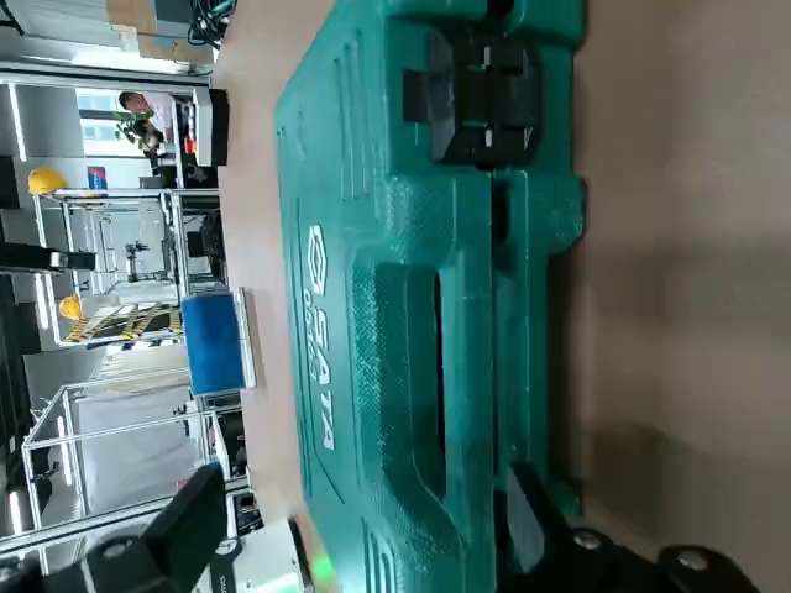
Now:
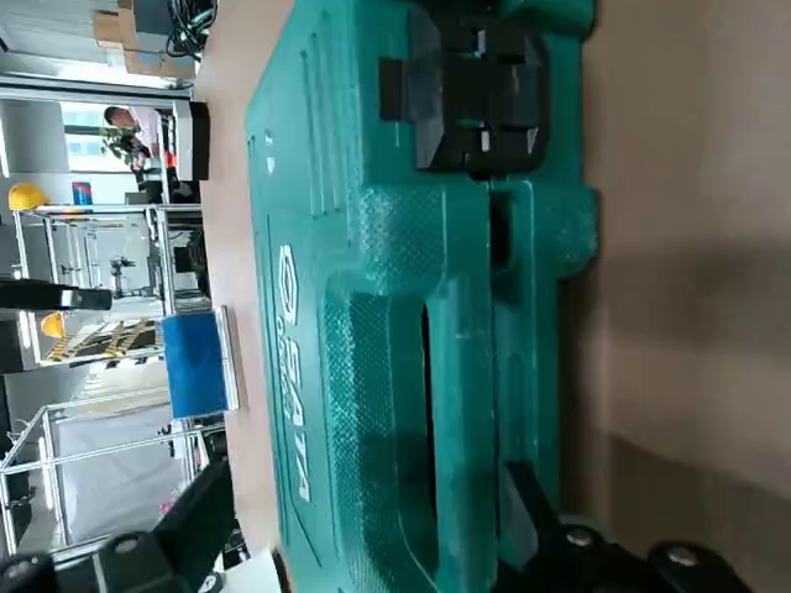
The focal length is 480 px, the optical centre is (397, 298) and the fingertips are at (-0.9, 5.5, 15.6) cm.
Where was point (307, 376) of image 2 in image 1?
[334, 338]
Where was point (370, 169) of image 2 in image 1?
[394, 161]
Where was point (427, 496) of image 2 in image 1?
[436, 437]
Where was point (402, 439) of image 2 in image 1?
[416, 390]
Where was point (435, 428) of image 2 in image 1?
[444, 379]
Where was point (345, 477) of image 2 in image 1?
[368, 420]
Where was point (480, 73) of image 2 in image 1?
[485, 82]
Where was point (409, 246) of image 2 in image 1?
[426, 224]
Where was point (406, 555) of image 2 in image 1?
[418, 484]
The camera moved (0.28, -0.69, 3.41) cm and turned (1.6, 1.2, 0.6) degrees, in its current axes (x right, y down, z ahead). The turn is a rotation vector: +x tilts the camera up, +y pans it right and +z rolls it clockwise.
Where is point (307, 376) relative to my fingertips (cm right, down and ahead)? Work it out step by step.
Match in image 1: (334, 338)
Lens distortion: small
Without the rotation = (334, 338) rotated by (-1.6, -1.2, -0.6) degrees = (324, 352)
Parallax in y = 352 - 376 = -24 px
Pixels from centre = 352 - 298 = 54 px
Depth = (focal length · move down - pixels from centre · move ahead) / parallax = (480 · (-0.69) - 54 · 3.41) / (-24) = (-331.2 - 184.14) / (-24) = -515.34 / (-24) = 21.5 cm
Right of the camera = (x - centre x) · depth / focal length = (307 - 397) · 21.5 / 480 = -4.0 cm
Down from the camera = (y - centre y) · depth / focal length = (376 - 298) · 21.5 / 480 = 3.5 cm
Offset = (right, down, depth) - fingertips = (-4.0, 3.5, 21.5) - (-0.9, 5.5, 15.6) = (-3.1, -2.0, 5.9) cm
Between the fingers? no
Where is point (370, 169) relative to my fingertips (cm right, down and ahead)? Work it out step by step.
Match in image 1: (394, 161)
Lens distortion: small
Without the rotation = (394, 161) rotated by (-1.6, -1.2, -0.6) degrees = (383, 175)
Parallax in x = 383 - 370 = 13 px
Pixels from centre = 383 - 397 = -14 px
Depth = (focal length · move right - pixels from centre · move ahead) / parallax = (480 · 0.28 - (-14) · 3.41) / 13 = (134.4 - (-47.74)) / 13 = 182.14 / 13 = 14.0 cm
Right of the camera = (x - centre x) · depth / focal length = (370 - 397) · 14.0 / 480 = -0.8 cm
Down from the camera = (y - centre y) · depth / focal length = (169 - 298) · 14.0 / 480 = -3.8 cm
Offset = (right, down, depth) - fingertips = (-0.8, -3.8, 14.0) - (-0.9, 5.5, 15.6) = (0.1, -9.3, -1.6) cm
Between the fingers? no
